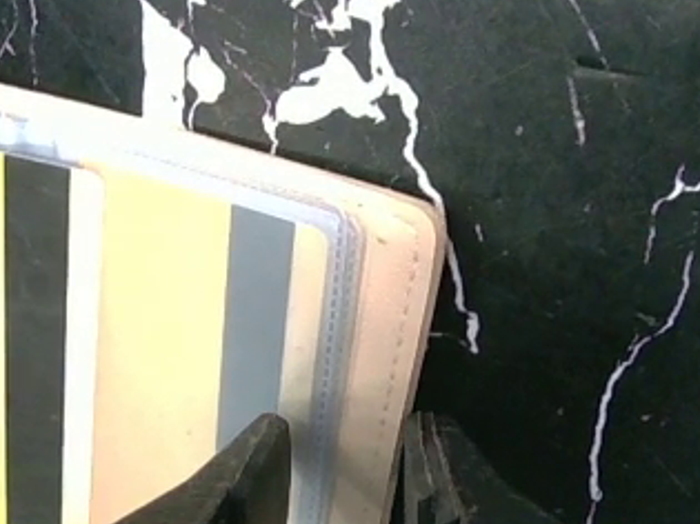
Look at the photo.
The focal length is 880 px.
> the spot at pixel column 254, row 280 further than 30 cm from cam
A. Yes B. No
B
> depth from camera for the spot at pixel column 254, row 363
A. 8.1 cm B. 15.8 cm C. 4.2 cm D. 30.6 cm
B
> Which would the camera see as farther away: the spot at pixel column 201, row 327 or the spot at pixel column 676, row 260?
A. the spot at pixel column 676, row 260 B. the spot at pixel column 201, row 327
B
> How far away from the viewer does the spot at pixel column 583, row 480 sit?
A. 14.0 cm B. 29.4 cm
A
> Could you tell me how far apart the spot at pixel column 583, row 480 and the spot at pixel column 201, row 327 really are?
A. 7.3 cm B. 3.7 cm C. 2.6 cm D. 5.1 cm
A
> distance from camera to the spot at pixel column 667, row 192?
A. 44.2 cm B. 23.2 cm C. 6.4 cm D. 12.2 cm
D
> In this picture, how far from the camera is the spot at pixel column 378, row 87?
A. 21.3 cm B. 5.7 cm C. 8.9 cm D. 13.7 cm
D
